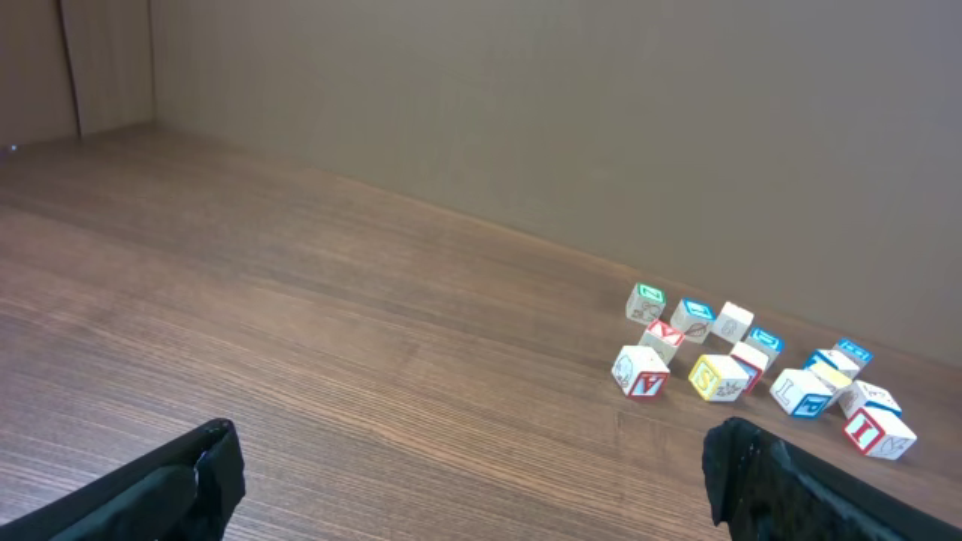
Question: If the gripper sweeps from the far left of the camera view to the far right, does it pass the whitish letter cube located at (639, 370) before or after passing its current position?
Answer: after

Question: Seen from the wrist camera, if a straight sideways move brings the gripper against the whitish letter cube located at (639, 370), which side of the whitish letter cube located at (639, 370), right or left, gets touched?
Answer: left

